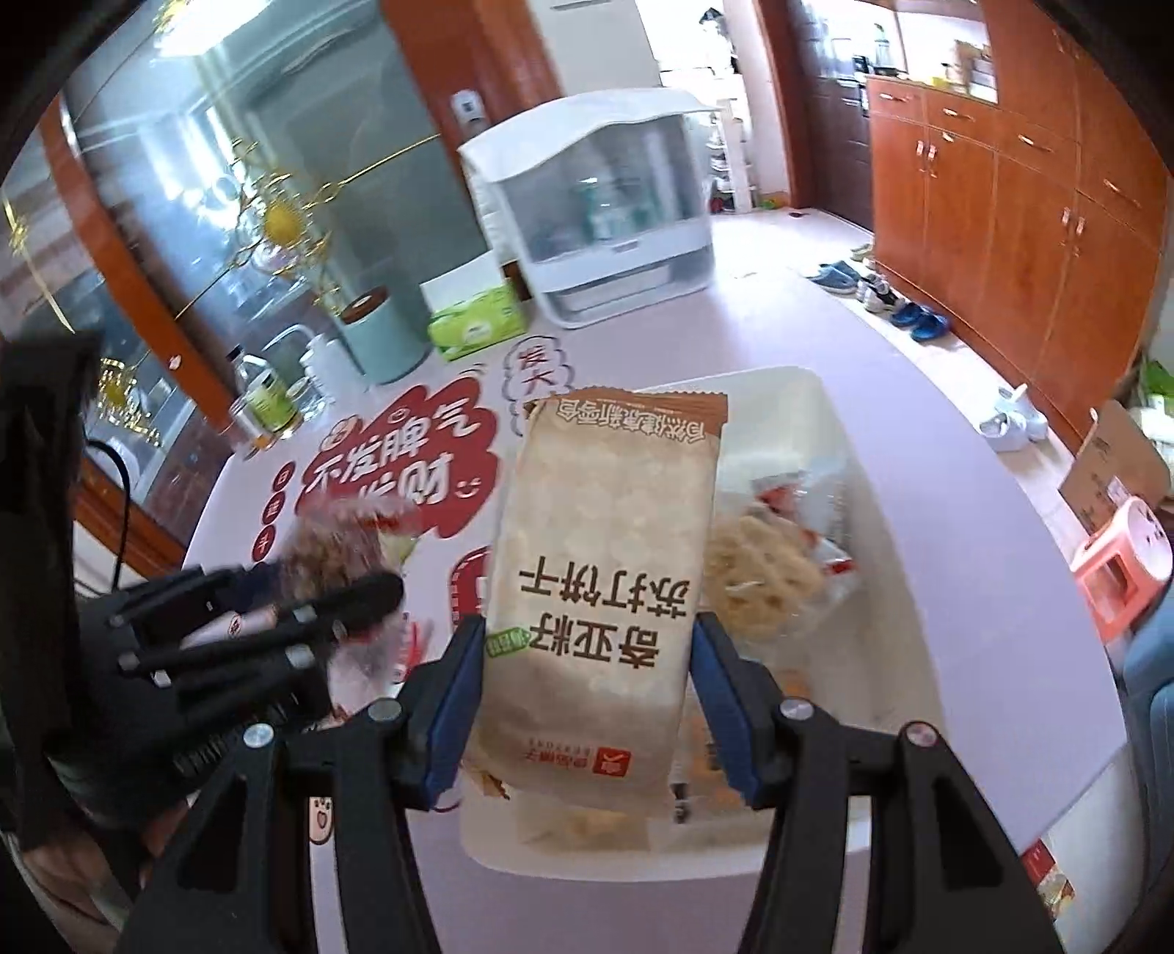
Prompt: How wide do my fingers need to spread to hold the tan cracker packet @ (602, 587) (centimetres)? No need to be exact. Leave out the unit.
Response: 5

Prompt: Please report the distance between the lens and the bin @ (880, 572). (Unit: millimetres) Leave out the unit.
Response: 217

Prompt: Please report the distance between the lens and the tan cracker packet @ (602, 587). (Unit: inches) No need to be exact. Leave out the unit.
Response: 4

